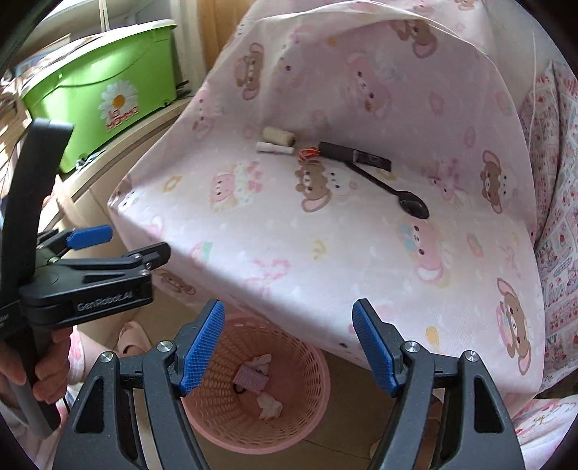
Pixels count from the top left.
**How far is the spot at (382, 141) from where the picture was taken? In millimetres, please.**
240 millimetres

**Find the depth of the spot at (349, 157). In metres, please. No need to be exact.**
0.25 metres

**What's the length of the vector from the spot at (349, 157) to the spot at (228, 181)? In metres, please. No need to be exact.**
0.15 metres

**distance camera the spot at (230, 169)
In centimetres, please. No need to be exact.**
25 centimetres

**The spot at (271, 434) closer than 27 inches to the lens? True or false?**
true

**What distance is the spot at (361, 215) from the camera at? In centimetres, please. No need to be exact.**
20 centimetres

